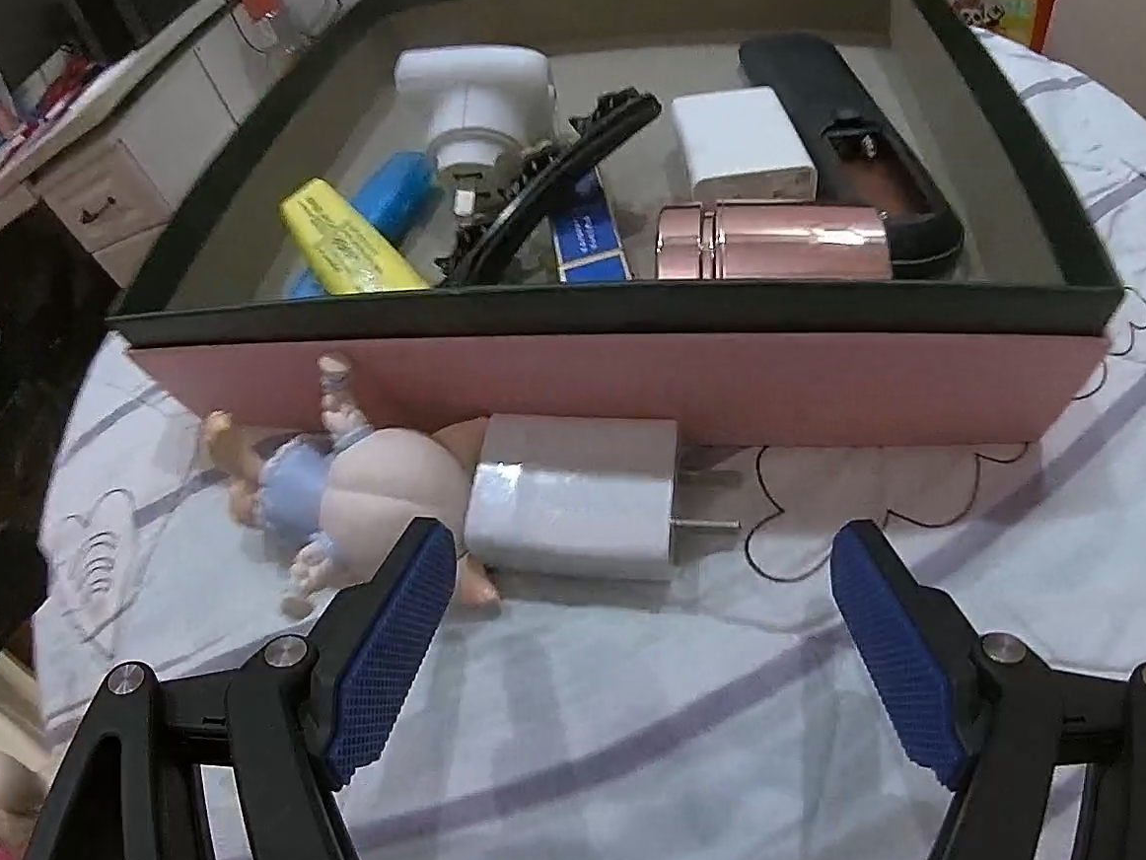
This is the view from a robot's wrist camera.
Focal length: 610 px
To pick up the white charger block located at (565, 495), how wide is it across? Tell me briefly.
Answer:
Width-wise, the white charger block located at (565, 495) comes in at 4.7 centimetres.
